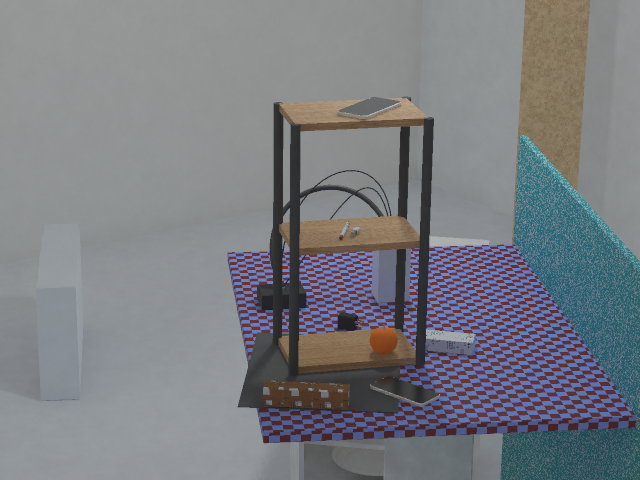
Give me the depth of the plug located at (x=348, y=321).
Answer: From the viewpoint of this photo, the plug located at (x=348, y=321) is 3.84 metres away.
Can you tell if the phone located at (x=369, y=108) is more than 2 metres away from the camera?
Answer: Yes.
I need the actual distance from the plug located at (x=348, y=321) to the box located at (x=306, y=395), not the on-screen one.
Answer: The plug located at (x=348, y=321) and the box located at (x=306, y=395) are 0.45 metres apart.
Judging from the image, how far is the spot at (x=250, y=425) from the spot at (x=585, y=404)?
Answer: The Euclidean distance from the spot at (x=250, y=425) to the spot at (x=585, y=404) measures 1.92 metres.
camera to the spot at (x=373, y=382) distance pls
Answer: The distance from the camera to the spot at (x=373, y=382) is 3.57 metres.
